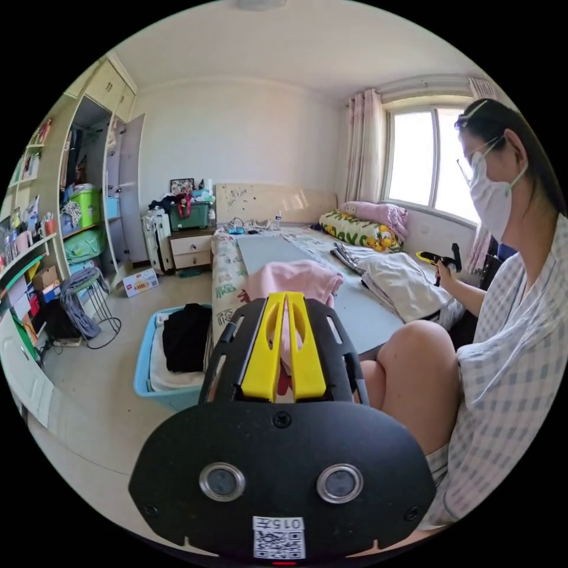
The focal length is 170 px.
nearer to lens (the spot at 239,178 / the spot at 207,347): spot at 207,347
the spot at 286,191–the spot at 344,157 distance (metres): 1.21
extra camera distance the spot at 344,157 compared to the spot at 311,242 (metres): 0.52
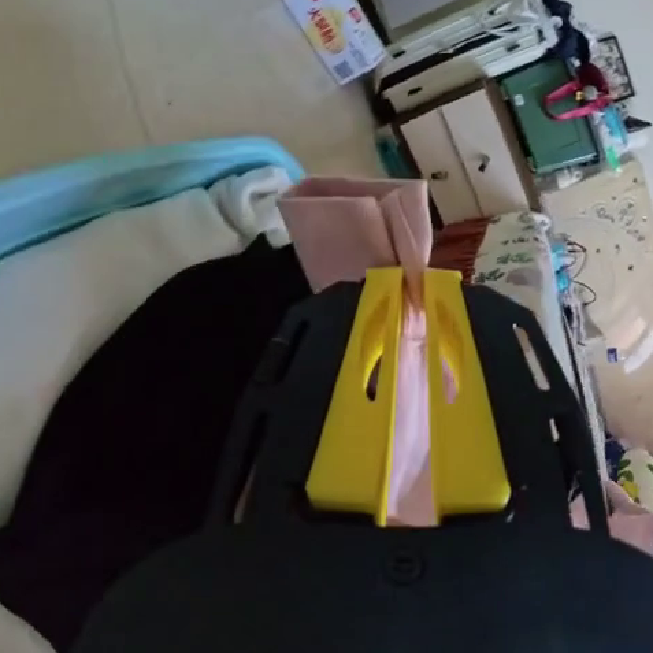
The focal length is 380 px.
nearer to lens (the spot at 336,33 / the spot at 457,190): spot at 336,33
the spot at 457,190–the spot at 444,206 distance (metres): 0.09
extra camera distance the spot at 631,340 compared to the spot at 559,55 (metres): 0.68
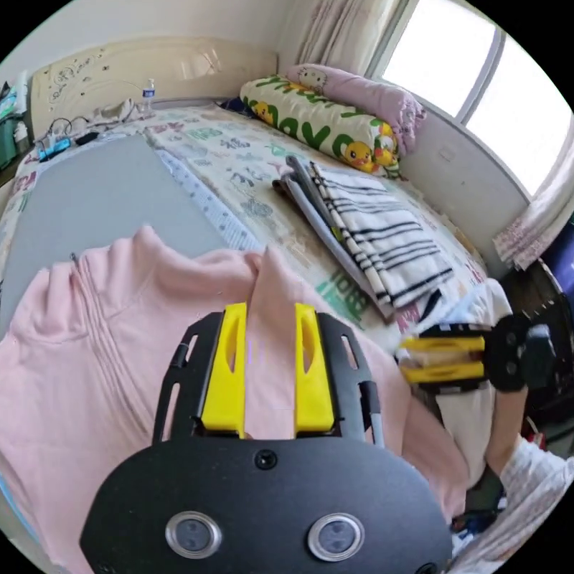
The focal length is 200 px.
nearer to lens (the spot at 203,292 / the spot at 161,177): spot at 203,292
the spot at 203,292–the spot at 173,220 distance (metres): 0.20
extra camera distance the spot at 370,155 compared to the spot at 256,230 (metres): 0.45
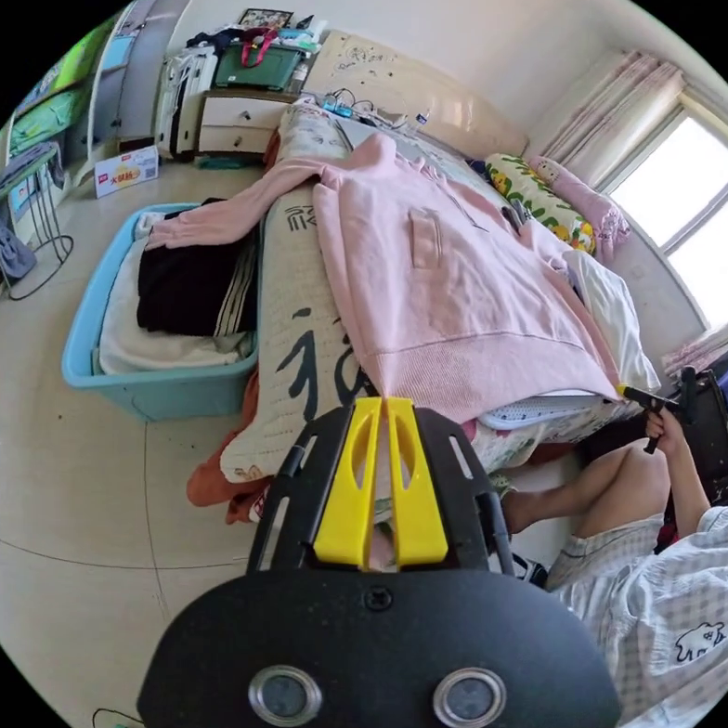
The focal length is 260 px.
nearer to lens (the spot at 580,544 / the spot at 473,194): spot at 580,544
the spot at 256,193–the spot at 580,544 distance (metres): 1.02
extra camera distance the spot at 353,339 compared to the spot at 427,505 (metres): 0.15
